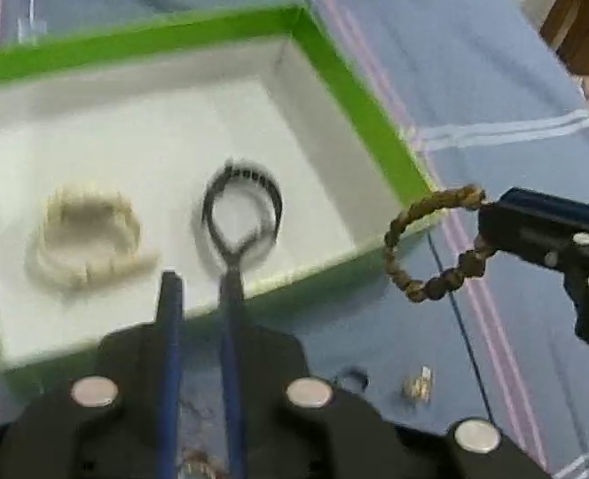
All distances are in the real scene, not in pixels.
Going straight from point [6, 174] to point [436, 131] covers 14.3 inches.
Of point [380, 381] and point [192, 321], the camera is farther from point [380, 381].
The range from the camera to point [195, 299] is 13.4 inches.
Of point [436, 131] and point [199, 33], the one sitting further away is point [436, 131].
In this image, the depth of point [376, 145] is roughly 15.1 inches.
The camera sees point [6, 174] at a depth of 13.2 inches.
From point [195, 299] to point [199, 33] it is 7.5 inches.
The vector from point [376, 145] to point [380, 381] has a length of 6.4 inches.
